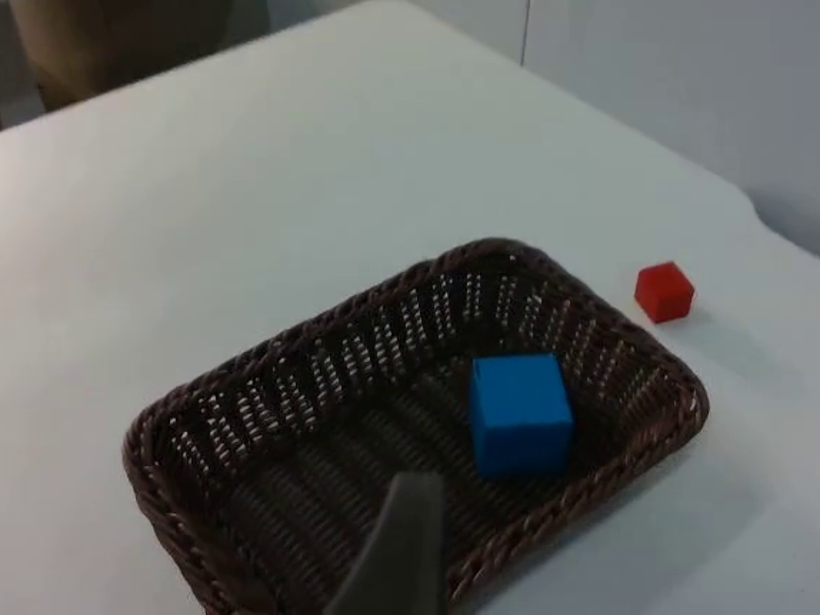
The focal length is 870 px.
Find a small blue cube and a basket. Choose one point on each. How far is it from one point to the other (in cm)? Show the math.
Small blue cube: pixel (520, 404), depth ≈ 48.5 cm
Basket: pixel (263, 465), depth ≈ 52.1 cm
Gap across the image ≈ 15.4 cm
Depth gap = 52.1 - 48.5 = 3.6 cm
Straight-line distance = √(gap across the image² + depth gap²) = √(15.4² + 3.6²) = 15.8 cm
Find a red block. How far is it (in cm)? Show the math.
Location: (663, 286)
Edges: (635, 300), (692, 285)
Span in pixels = √((692 - 635)² + (300 - 285)²) = 59 px
Actual span ≈ 4.1 cm
Distance from the camera = focal length × actual span / span in pixels = 870 × 4.1 / 59 = 60.5 cm
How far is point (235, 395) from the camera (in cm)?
50.2
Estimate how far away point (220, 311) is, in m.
0.628
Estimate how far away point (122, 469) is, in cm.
52.9
